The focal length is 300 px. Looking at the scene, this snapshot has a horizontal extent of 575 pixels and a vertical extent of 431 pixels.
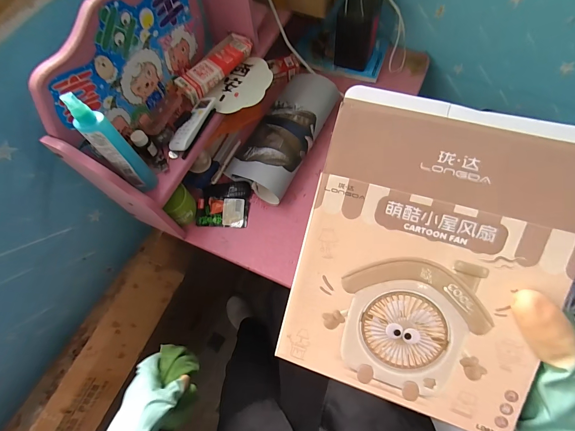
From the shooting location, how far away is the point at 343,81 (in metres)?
0.82

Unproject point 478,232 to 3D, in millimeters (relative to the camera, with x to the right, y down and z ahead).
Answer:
(140, 12, 223)

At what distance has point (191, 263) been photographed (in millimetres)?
775

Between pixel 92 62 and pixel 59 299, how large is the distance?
523 millimetres

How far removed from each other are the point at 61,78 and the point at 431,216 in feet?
1.63

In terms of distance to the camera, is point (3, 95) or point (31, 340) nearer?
point (3, 95)

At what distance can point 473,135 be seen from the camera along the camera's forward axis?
21.9 centimetres

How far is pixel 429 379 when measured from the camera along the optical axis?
0.799 ft

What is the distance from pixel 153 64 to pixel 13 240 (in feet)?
1.30

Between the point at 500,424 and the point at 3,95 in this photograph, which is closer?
the point at 500,424

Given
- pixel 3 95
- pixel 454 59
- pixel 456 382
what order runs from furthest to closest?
pixel 454 59 > pixel 3 95 > pixel 456 382

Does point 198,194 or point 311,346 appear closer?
point 311,346

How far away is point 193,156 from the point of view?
0.60m

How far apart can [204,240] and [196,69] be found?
35.5 centimetres

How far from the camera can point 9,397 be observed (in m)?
0.65

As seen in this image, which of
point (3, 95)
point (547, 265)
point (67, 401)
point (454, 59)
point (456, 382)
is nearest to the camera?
point (547, 265)

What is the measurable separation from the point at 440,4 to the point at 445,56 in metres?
0.14

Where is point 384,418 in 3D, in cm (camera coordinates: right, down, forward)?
(13.3, 27.7, 41.5)

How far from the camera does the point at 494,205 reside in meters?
0.22

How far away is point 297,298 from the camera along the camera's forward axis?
26.0 centimetres

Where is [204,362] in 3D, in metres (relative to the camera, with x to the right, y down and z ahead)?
(-0.325, 0.580, 1.197)

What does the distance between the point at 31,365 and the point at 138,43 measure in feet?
2.35

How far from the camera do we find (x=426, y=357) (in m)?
0.24
